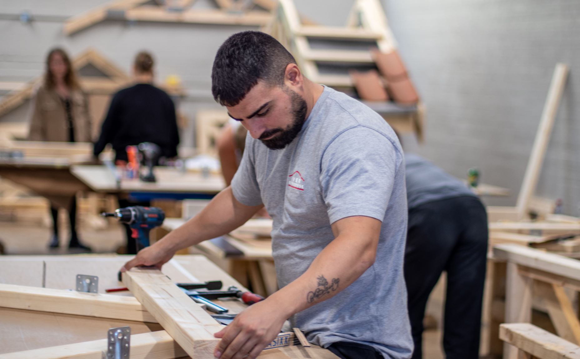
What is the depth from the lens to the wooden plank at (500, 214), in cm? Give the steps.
Opposite edges: (487, 214), (517, 212)
True size across the line of sight ≈ 21.1 cm
Apparent size = √((517 - 487)² + (214 - 212)²) = 30 px
Focal length ≈ 590 px
Depth = focal length × true size / apparent size = 590 × 21.1 / 30 = 415.0 cm
